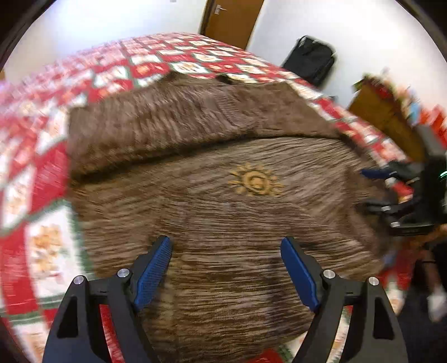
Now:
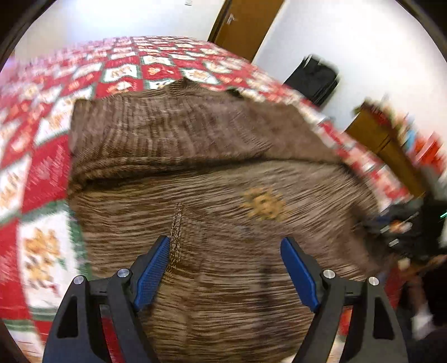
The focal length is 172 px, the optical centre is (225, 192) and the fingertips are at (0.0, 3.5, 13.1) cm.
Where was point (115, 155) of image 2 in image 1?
[105, 149]
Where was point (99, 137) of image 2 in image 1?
[90, 136]
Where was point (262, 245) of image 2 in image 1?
[250, 220]
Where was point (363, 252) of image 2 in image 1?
[367, 226]
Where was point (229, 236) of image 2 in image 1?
[213, 214]
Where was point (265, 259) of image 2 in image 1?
[255, 235]
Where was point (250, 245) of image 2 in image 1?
[236, 221]
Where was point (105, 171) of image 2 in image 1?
[97, 165]
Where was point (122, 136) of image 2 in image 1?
[111, 132]
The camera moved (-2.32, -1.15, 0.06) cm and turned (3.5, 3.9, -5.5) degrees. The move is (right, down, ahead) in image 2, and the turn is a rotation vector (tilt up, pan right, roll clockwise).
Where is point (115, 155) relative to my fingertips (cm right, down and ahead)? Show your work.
Same point in image 1: (105, 149)
Lens distortion: too large to triangulate
Depth ≈ 12.2 cm
Right of the camera ≈ -9.3 cm
Down from the camera ≈ -3.2 cm
Offset = (right, down, depth) - fingertips = (-9.3, -3.2, 12.2) - (0.0, 3.5, 13.1) = (-9.3, -6.7, -0.9) cm
Between the fingers? no
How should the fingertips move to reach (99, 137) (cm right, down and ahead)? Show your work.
Same point in image 1: (90, 136)
Lens distortion: too large to triangulate
Depth ≈ 12.2 cm
Right of the camera ≈ -11.6 cm
Down from the camera ≈ -5.1 cm
Offset = (right, down, depth) - fingertips = (-11.6, -5.1, 12.2) - (0.0, 3.5, 13.1) = (-11.6, -8.6, -0.9) cm
Between the fingers? no
